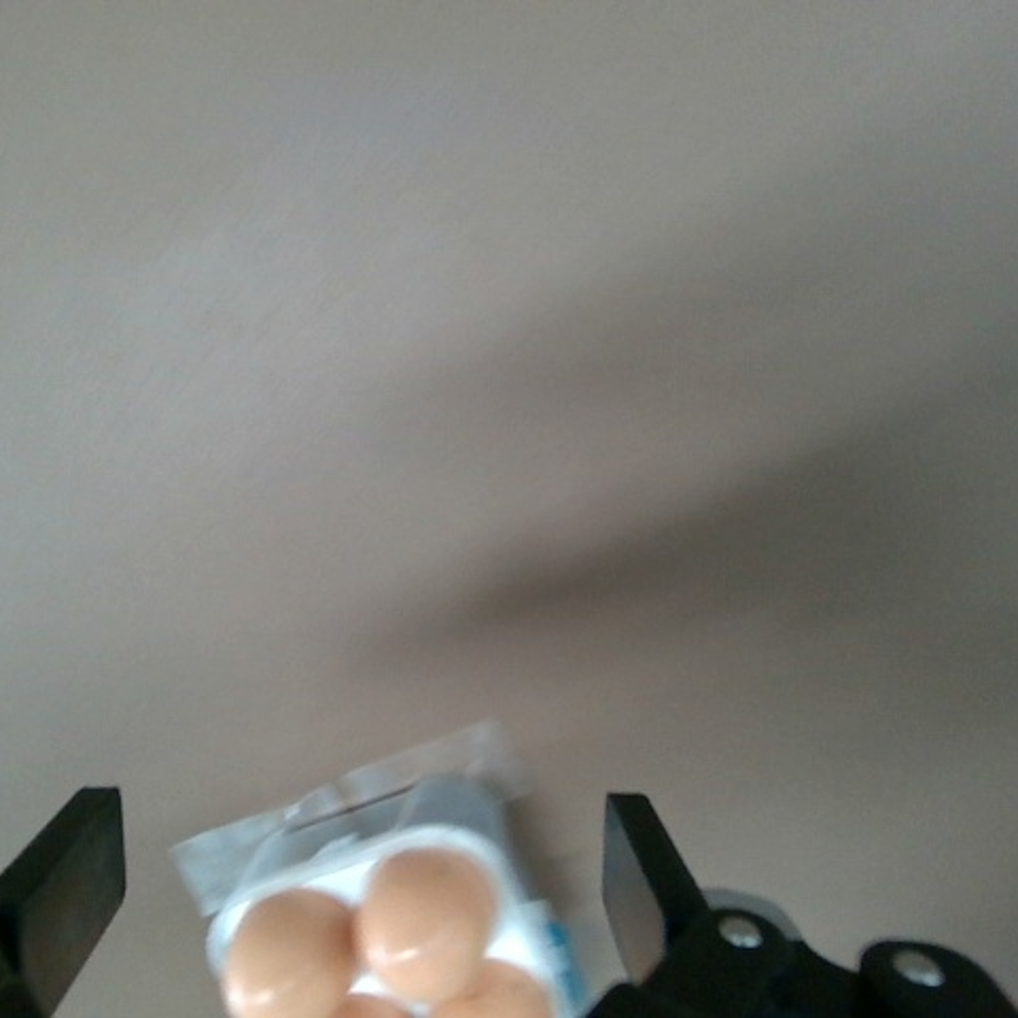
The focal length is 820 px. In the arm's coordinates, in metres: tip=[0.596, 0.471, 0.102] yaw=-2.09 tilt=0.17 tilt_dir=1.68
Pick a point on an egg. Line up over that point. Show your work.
Egg: at (427, 910)
Going straight down, the gripper lands at: (433, 626)
Offset right in the picture ≈ 0.002 m
Offset up in the picture ≈ -0.074 m
Picture right, in the arm's axes = (cos(yaw), sin(yaw)) = (cos(-2.09), sin(-2.09)) = (-0.496, -0.868)
Picture up, in the arm's axes = (-sin(yaw), cos(yaw)) = (0.868, -0.496)
Move = offset right × picture right + offset up × picture up = 0.002 × (-0.496, -0.868) + (-0.074) × (0.868, -0.496) = (-0.065, 0.035) m
Target = tip + move = (0.596, 0.471) + (-0.065, 0.035) = (0.531, 0.506) m
Distance to move = √((-0.065)² + 0.035²) = 0.074 m
Lined up already (within 0.02 m)? 0.074 ≥ 0.02, so no
